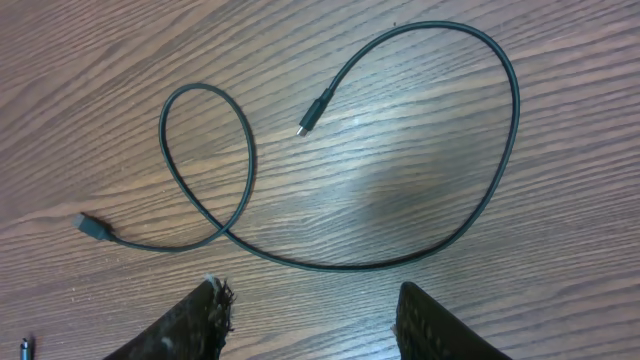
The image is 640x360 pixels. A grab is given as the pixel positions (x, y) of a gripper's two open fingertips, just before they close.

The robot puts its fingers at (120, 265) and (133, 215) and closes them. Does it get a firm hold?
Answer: No

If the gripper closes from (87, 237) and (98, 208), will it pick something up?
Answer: Yes

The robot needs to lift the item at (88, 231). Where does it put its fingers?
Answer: [[91, 241], [100, 208]]

